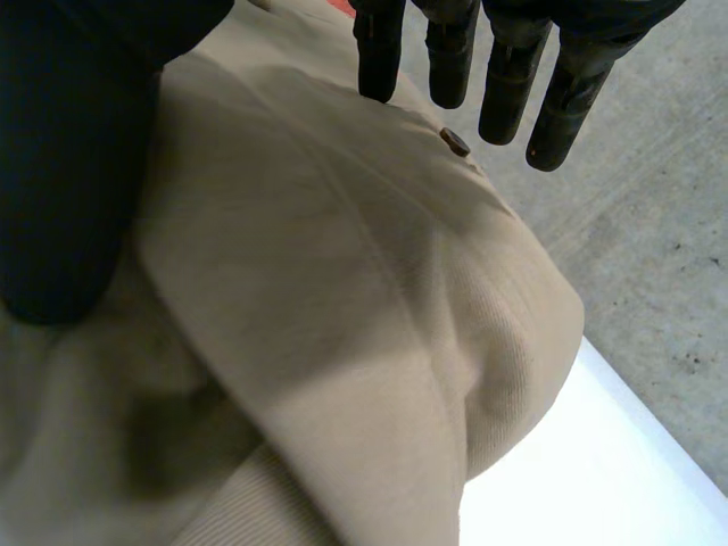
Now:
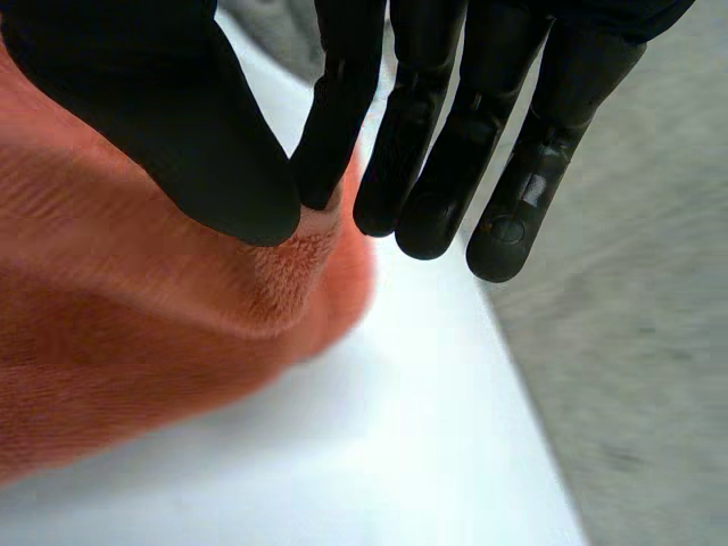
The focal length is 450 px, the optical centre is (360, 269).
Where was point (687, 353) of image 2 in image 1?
[718, 256]
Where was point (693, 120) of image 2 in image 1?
[662, 59]
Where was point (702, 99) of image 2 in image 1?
[665, 41]
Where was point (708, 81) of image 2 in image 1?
[665, 25]
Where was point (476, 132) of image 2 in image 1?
moved
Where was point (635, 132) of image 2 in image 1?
[614, 81]
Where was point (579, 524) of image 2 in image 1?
[669, 433]
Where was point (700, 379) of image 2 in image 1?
out of view
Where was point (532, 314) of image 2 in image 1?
[568, 262]
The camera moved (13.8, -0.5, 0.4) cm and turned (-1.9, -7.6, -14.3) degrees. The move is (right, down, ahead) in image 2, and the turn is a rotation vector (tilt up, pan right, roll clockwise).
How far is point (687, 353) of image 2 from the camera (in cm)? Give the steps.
Same point in image 1: (718, 256)
Lens distortion: small
With the camera's turn undone = (718, 256) rotated by (1.9, 7.6, 14.3) degrees = (819, 347)
Parallax in x = 819 - 687 = 132 px
Pixels from centre = 819 - 360 = 459 px
Depth = (focal length * move right - pixels from centre * move ahead) / parallax = (450 * 13.8 - 459 * 0.4) / 132 = (6210 - 183.6) / 132 = 6026.4 / 132 = 45.7 cm
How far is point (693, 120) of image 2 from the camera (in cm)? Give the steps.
Same point in image 1: (662, 59)
Lens distortion: small
With the camera's turn undone = (662, 59) rotated by (1.9, 7.6, 14.3) degrees = (815, 115)
Parallax in x = 815 - 693 = 122 px
Pixels from centre = 815 - 360 = 455 px
Depth = (focal length * move right - pixels from centre * move ahead) / parallax = (450 * 13.8 - 455 * 0.4) / 122 = (6210 - 182) / 122 = 6028 / 122 = 49.4 cm
